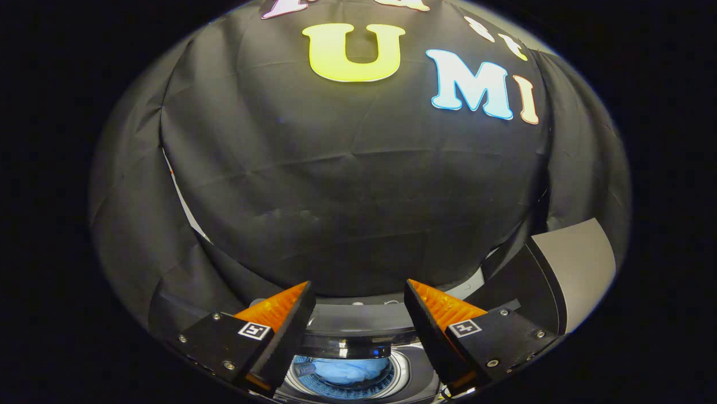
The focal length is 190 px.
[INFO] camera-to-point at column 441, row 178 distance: 63.3 centimeters.
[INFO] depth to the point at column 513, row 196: 68.7 centimeters.
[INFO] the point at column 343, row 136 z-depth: 53.1 centimeters.
